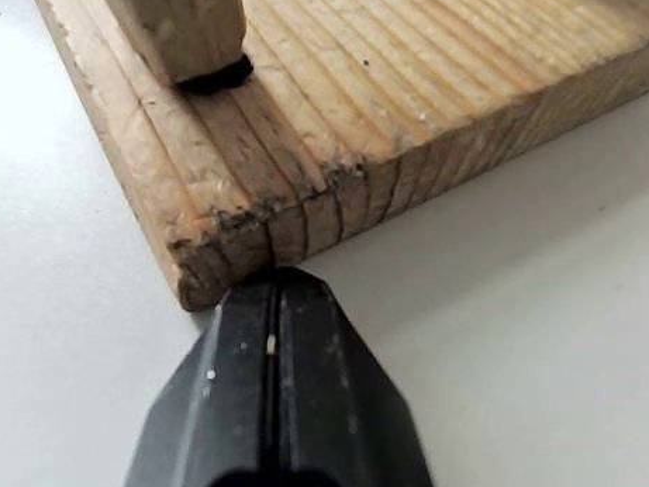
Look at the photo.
Q1. what is distance of pixel (83, 228) to the camera
A1. The depth is 3.9 inches.

Q2. Identify the one closer to the camera: pixel (476, 33) or pixel (479, 432).
A2. Pixel (479, 432), it seems.

Q3. Estimate the camera's range to pixel (449, 61).
A3. It's roughly 4.2 inches from the lens.

Q4. Along the viewing direction, how far away is pixel (26, 38)?
A4. Depth: 5.0 inches.

Q5. Say the depth of pixel (514, 103).
A5. Pixel (514, 103) sits about 4.0 inches away.

